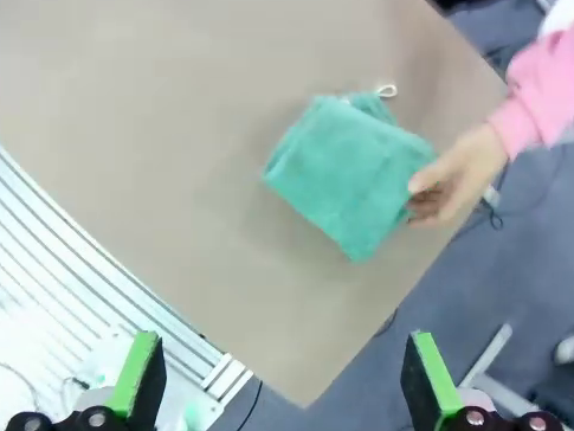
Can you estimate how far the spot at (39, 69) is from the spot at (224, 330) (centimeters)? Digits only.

46.0

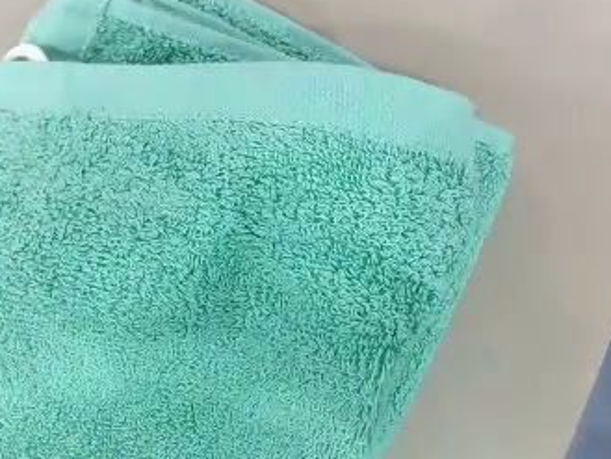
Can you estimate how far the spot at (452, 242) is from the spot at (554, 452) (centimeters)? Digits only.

12.5

